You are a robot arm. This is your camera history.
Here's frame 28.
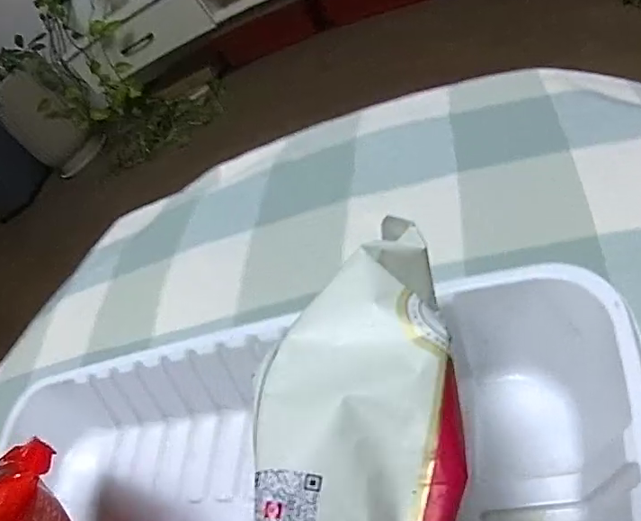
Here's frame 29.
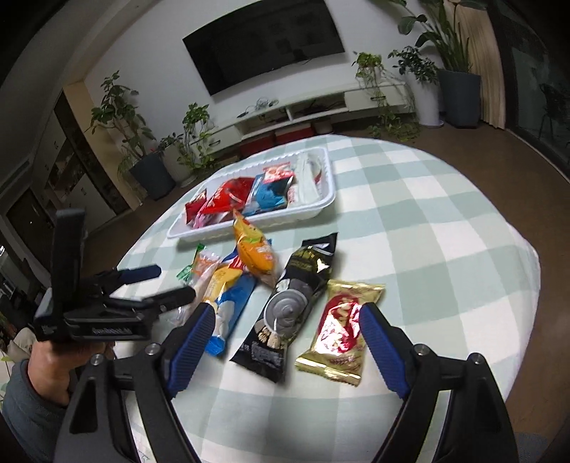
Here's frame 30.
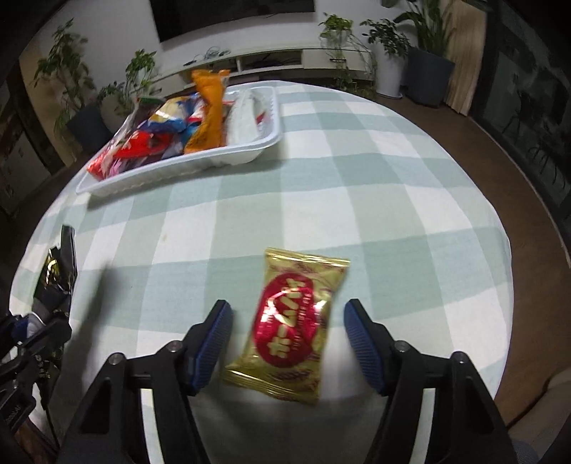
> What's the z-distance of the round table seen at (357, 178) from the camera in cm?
about 17.6cm
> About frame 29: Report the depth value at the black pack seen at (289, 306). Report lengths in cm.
about 16.8cm
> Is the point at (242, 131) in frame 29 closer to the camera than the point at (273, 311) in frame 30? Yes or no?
no
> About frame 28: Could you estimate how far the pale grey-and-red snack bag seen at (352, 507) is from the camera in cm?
about 9.2cm
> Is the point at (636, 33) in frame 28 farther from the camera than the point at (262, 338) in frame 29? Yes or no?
yes
